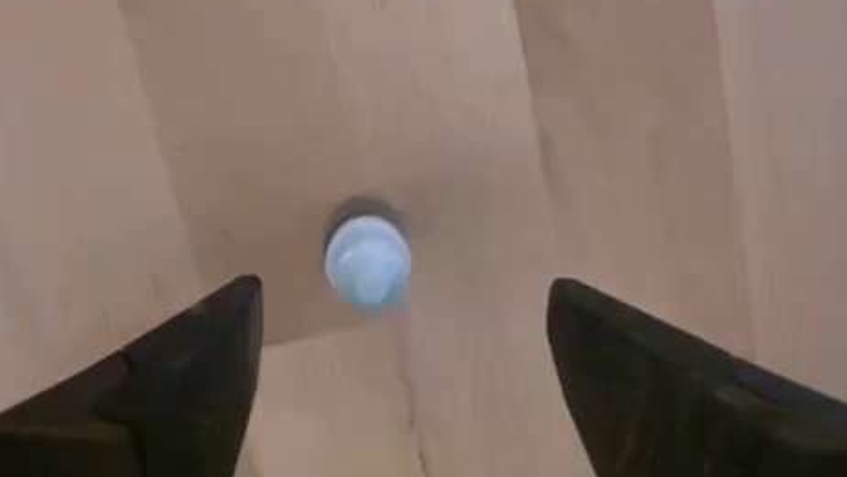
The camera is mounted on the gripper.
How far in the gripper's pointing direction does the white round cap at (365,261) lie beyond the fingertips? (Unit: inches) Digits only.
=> 0.5
